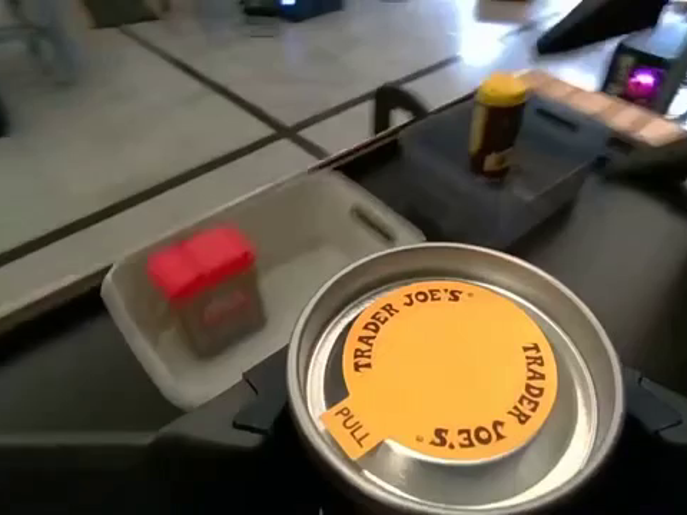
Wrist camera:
Operator: The yellow-lidded spice jar at [501, 93] vs. the white tray at [314, 222] — which is nearer the gripper?
Robot: the white tray
Operator: For alignment with the red square-topped box at [199, 269], what lateral step should the arm take? Use cm.
Robot: left: 13.3 cm
Operator: What distance separates the red square-topped box at [199, 269] from the camera? Use cm.
Robot: 31.2 cm
